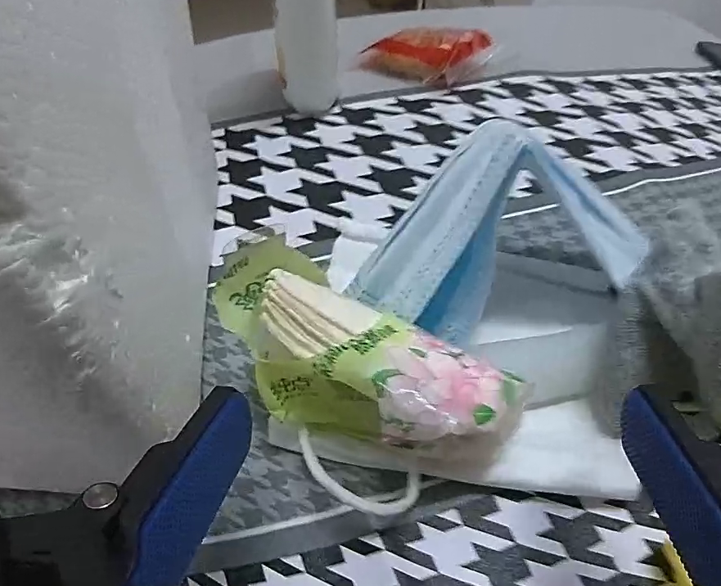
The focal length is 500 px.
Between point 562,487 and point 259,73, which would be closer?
point 562,487

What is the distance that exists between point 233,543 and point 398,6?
289.9cm

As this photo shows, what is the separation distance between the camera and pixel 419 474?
14.7 centimetres

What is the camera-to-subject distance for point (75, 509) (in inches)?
2.82

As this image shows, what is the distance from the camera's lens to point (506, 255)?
19.8cm

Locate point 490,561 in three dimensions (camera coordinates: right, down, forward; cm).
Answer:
(3.5, 7.9, 12.9)

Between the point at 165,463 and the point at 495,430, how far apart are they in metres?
0.08

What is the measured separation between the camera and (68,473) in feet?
0.43

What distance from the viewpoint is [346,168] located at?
0.827ft

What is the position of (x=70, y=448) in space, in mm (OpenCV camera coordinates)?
(-81, 44, 118)

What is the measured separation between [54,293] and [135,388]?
3.8 centimetres

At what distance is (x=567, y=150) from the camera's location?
25.7 cm

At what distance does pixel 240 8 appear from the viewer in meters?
2.64

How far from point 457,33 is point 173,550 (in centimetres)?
33.0

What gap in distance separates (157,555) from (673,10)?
179.1cm

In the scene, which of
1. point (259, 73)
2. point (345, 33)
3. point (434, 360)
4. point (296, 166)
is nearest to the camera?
point (434, 360)

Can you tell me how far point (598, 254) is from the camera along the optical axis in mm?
154

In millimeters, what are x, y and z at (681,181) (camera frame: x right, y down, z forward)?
(178, -61, 235)

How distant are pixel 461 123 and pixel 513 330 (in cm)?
15.1

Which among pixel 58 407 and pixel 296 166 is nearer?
pixel 58 407

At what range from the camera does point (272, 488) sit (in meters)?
0.15

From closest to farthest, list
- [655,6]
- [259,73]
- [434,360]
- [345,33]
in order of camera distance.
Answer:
1. [434,360]
2. [259,73]
3. [345,33]
4. [655,6]
